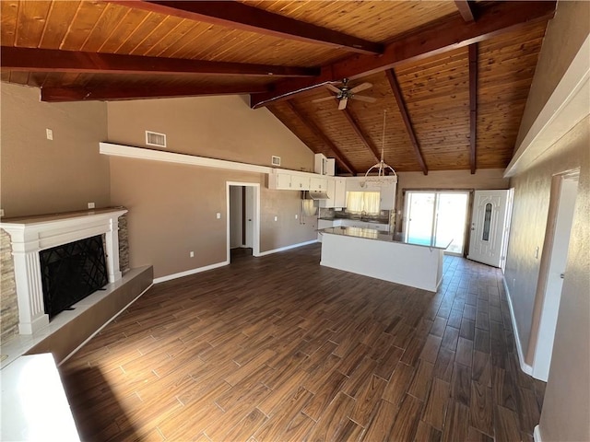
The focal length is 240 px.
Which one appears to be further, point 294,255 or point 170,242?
point 294,255

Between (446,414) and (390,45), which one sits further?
(390,45)

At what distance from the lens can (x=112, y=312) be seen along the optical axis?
10.9 feet

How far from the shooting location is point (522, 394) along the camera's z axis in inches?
87.0

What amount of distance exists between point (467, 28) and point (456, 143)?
352 centimetres

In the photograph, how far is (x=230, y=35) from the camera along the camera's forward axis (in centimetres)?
269

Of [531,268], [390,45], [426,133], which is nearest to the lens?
[531,268]

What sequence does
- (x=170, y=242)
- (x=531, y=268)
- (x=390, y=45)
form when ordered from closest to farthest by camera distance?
1. (x=531, y=268)
2. (x=390, y=45)
3. (x=170, y=242)

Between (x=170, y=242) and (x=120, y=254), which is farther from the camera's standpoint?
(x=170, y=242)

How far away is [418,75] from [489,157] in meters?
3.51

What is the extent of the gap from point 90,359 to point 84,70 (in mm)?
3003

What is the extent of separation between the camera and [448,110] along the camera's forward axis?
491 cm

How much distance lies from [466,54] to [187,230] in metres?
5.86

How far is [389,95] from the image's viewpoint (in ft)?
16.4

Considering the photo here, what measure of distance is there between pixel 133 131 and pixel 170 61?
1811 mm

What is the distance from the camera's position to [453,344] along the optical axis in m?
2.93

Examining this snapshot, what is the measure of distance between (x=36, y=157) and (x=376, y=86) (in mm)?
5430

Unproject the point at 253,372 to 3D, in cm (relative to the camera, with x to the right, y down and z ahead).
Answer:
(-42, 154, 243)

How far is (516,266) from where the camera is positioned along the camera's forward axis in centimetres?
383

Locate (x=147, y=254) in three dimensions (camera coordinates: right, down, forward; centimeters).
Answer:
(-277, 63, 449)

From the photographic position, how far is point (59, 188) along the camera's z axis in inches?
118

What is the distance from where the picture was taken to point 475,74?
3.92 metres

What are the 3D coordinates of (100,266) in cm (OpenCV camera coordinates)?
(-290, 68, 357)
